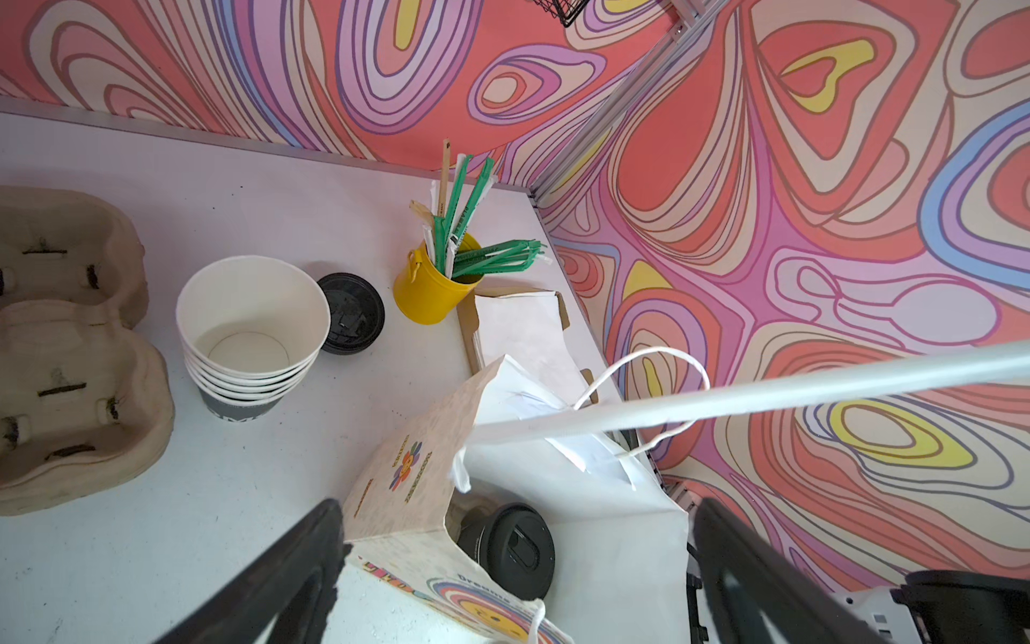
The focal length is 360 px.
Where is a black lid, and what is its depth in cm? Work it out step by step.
Position in the image: (355, 302)
Endpoints: (349, 274), (354, 353)
Apparent size = √((354 - 349)² + (353 - 274)²) = 79 px
True size ≈ 9.3 cm
Distance from the camera = focal length · true size / apparent size = 360 · 9.3 / 79 = 42.4 cm
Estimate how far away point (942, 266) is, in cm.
48.2
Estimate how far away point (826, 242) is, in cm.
56.2
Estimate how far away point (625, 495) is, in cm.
33.5
